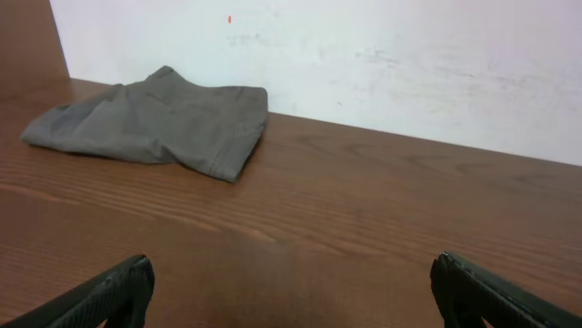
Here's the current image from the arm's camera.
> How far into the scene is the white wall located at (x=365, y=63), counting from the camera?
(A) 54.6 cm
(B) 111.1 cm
(A) 54.6 cm
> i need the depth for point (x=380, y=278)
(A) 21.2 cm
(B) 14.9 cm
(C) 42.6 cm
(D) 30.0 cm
(D) 30.0 cm
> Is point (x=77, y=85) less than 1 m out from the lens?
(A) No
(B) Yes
(B) Yes
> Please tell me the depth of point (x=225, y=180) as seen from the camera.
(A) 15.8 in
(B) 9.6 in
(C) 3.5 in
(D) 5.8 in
(A) 15.8 in
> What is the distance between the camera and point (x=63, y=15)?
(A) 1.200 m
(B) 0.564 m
(B) 0.564 m
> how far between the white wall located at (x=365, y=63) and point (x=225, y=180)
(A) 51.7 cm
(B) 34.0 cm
(B) 34.0 cm
